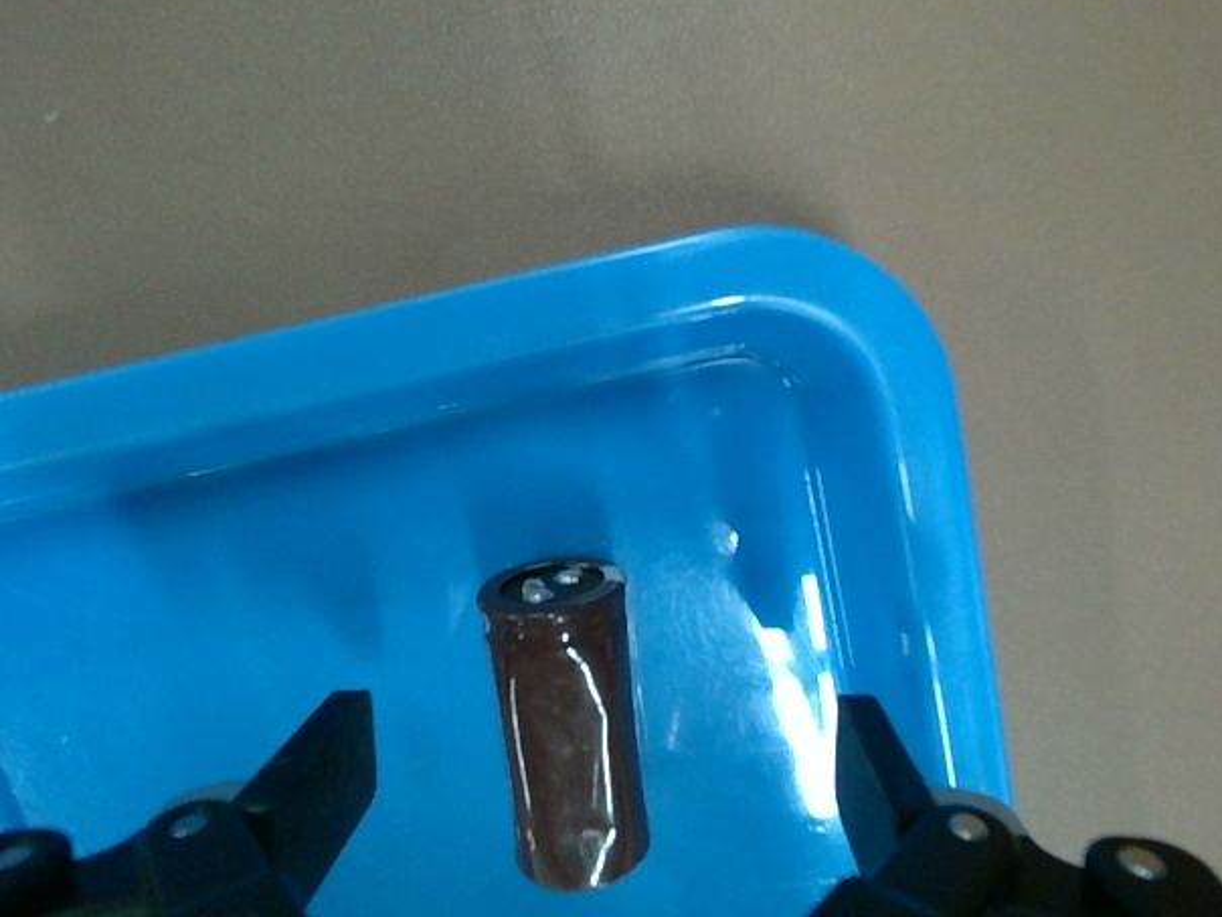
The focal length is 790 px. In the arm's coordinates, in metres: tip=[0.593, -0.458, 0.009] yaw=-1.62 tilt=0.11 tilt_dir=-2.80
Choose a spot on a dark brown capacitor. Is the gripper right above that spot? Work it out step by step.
Dark brown capacitor: pixel (567, 745)
Going straight down, the gripper lands at: (604, 736)
Offset right in the picture ≈ -0.007 m
Offset up in the picture ≈ 0.007 m
Picture right, in the arm's axes = (cos(yaw), sin(yaw)) = (cos(-1.62), sin(-1.62)) = (-0.049, -0.999)
Picture up, in the arm's axes = (-sin(yaw), cos(yaw)) = (0.999, -0.049)
Move = offset right * picture right + offset up * picture up = -0.007 * (-0.049, -0.999) + 0.007 * (0.999, -0.049) = (0.007, 0.007) m
New position = tip + move = (0.593, -0.458) + (0.007, 0.007) = (0.600, -0.451) m
Distance to move = sqrt(0.007^2 + 0.007^2) = 0.010 m
Lined up (within 0.02 m)? 0.010 < 0.02, so yes
